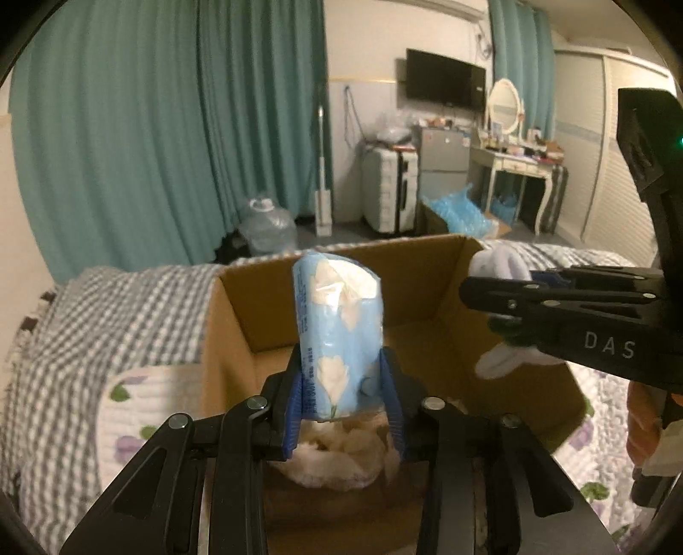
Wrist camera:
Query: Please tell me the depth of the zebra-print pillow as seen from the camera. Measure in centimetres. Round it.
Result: no zebra-print pillow visible
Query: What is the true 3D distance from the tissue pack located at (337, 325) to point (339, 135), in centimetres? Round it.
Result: 195cm
